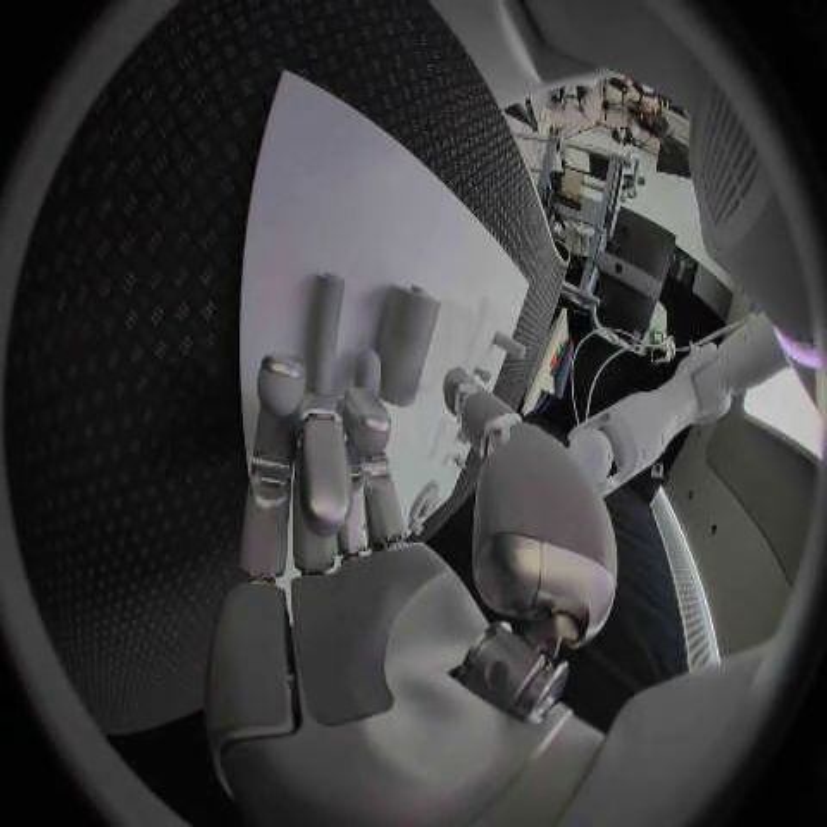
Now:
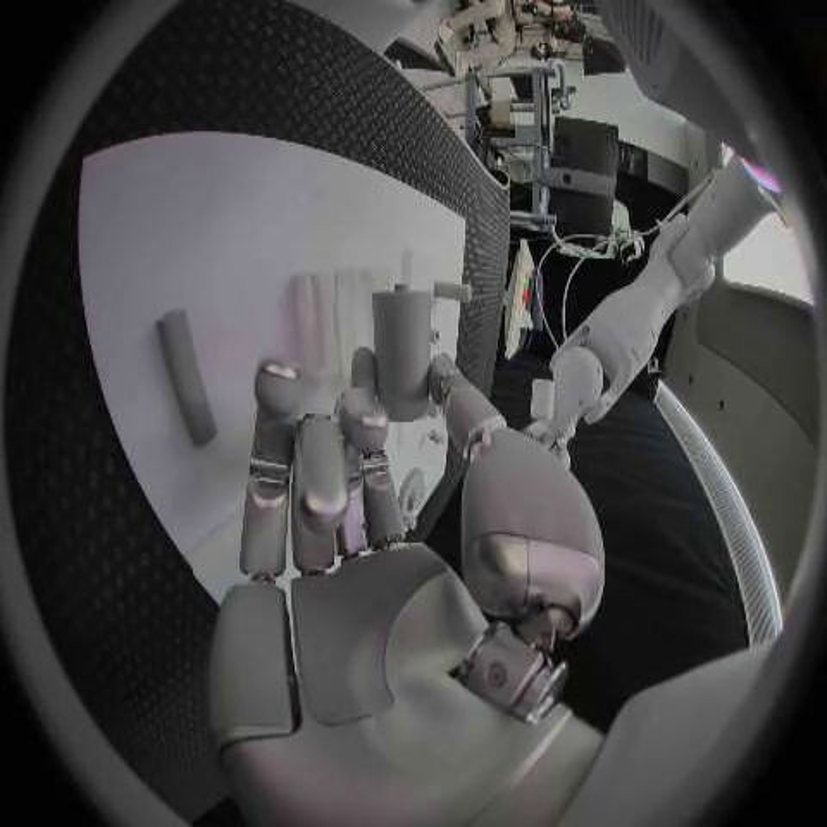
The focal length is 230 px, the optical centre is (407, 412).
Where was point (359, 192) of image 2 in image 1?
[468, 237]
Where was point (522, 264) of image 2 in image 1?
[558, 332]
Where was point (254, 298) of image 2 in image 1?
[380, 290]
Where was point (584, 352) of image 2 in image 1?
[601, 435]
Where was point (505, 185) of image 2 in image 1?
[566, 260]
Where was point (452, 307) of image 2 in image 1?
[500, 355]
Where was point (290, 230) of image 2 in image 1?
[418, 247]
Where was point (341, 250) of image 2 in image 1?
[445, 280]
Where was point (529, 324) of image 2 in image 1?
[550, 389]
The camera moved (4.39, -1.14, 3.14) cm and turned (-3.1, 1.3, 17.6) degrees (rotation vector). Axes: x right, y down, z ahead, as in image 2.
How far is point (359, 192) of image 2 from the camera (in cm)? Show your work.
Match in image 1: (468, 237)
Lens distortion: too large to triangulate
Depth ≈ 13.8 cm
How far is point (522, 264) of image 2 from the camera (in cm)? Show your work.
Match in image 1: (558, 332)
Lens distortion: too large to triangulate
Depth ≈ 119.3 cm
